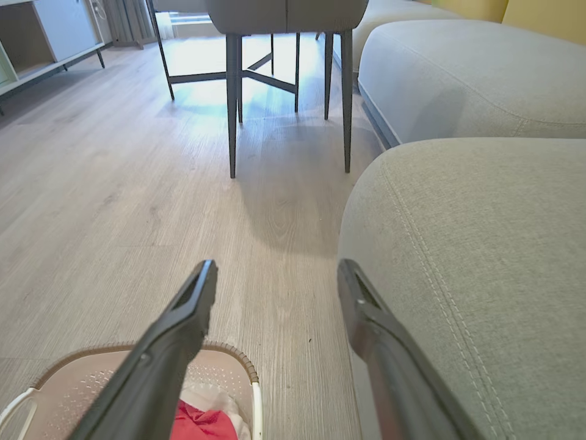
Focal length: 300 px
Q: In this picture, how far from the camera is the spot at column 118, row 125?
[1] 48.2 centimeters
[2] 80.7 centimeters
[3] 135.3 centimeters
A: 3
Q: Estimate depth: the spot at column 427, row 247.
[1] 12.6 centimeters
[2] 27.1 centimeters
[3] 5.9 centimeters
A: 2
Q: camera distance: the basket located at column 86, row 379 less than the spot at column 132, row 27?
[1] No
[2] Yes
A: 2
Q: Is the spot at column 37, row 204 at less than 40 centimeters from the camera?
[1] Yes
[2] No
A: 2
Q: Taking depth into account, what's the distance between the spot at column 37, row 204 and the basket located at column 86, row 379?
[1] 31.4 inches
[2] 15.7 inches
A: 1
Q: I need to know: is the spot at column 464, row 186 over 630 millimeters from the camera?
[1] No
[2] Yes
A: 1
